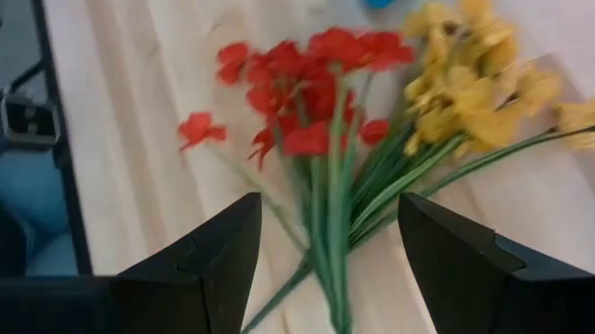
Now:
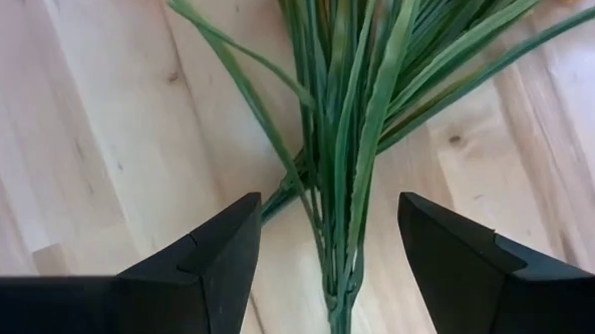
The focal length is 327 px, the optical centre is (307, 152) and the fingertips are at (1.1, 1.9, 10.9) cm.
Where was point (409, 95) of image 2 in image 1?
[368, 214]
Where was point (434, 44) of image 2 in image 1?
[385, 183]
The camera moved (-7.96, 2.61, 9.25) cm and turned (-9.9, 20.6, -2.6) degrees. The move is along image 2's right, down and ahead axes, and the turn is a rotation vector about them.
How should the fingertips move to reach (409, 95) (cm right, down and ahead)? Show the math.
Match in image 1: (368, 214)
Lens distortion: small
With the camera's turn undone = (368, 214) rotated by (9.9, -20.6, 2.6) degrees = (247, 156)
Shift in x = 247 − 409 = -162 px
Pixels from centre = 247 − 307 = -60 px
Depth = (focal length × move right − pixels from centre × move ahead) / shift = (327 × (-7.96) − (-60) × 9.25) / (-162) = (-2602.92 − (-555)) / (-162) = -2047.92 / (-162) = 12.6 cm
Right of the camera = (x − centre x) × depth / focal length = (409 − 307) × 12.6 / 327 = 3.9 cm
Down from the camera = (y − centre y) × depth / focal length = (95 − 152) × 12.6 / 327 = -2.2 cm
Offset = (right, down, depth) − fingertips = (3.9, -2.2, 12.6) − (1.1, 1.9, 10.9) = (2.8, -4.1, 1.7) cm
Would the fingertips close on that exact spot? no
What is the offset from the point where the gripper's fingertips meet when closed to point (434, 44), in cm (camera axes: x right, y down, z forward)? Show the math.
Match in image 1: (385, 183)
Lens distortion: small
With the camera's turn undone = (385, 183) rotated by (9.9, -20.6, 2.6) degrees = (265, 126)
Shift in x = 265 − 434 = -169 px
Pixels from centre = 265 − 307 = -42 px
Depth = (focal length × move right − pixels from centre × move ahead) / shift = (327 × (-7.96) − (-42) × 9.25) / (-169) = (-2602.92 − (-388.5)) / (-169) = -2214.42 / (-169) = 13.1 cm
Right of the camera = (x − centre x) × depth / focal length = (434 − 307) × 13.1 / 327 = 5.1 cm
Down from the camera = (y − centre y) × depth / focal length = (44 − 152) × 13.1 / 327 = -4.3 cm
Offset = (right, down, depth) − fingertips = (5.1, -4.3, 13.1) − (1.1, 1.9, 10.9) = (4.0, -6.2, 2.2) cm
Would the fingertips close on that exact spot? no
